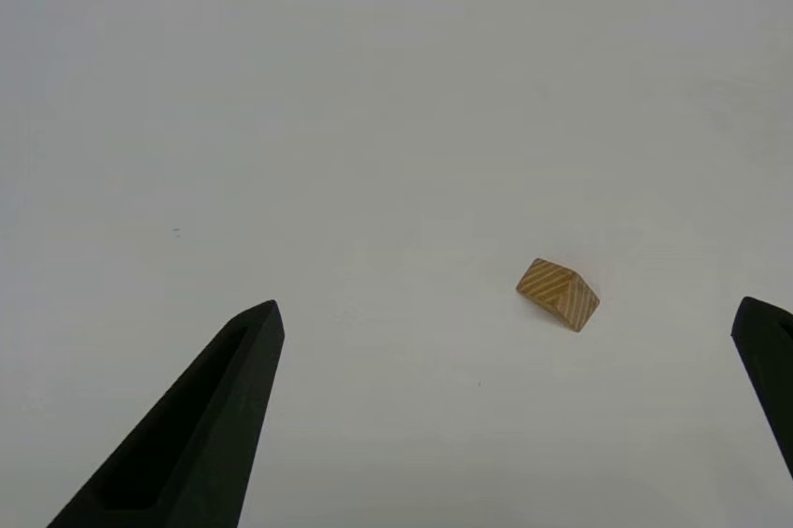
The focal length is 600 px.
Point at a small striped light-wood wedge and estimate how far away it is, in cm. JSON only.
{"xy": [557, 294], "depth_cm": 36.5}
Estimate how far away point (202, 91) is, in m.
0.385
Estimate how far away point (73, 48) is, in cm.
38.6
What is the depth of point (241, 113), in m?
0.384
